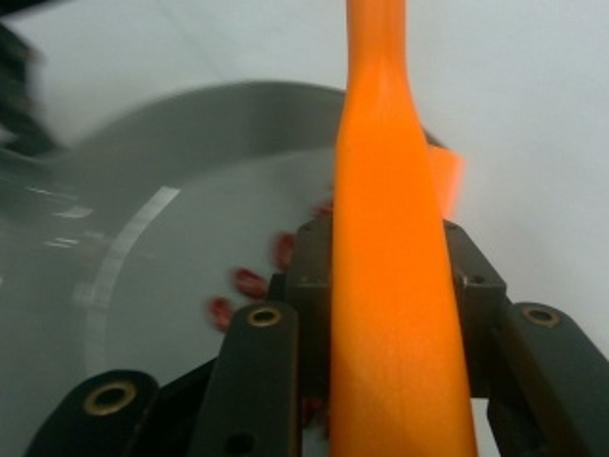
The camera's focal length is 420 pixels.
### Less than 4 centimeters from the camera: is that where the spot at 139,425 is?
nope

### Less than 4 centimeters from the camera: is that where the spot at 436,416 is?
nope

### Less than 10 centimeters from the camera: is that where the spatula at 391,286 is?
yep

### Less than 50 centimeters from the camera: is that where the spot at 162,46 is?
yep

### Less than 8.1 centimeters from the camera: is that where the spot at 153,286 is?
nope

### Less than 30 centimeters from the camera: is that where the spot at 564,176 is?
yep

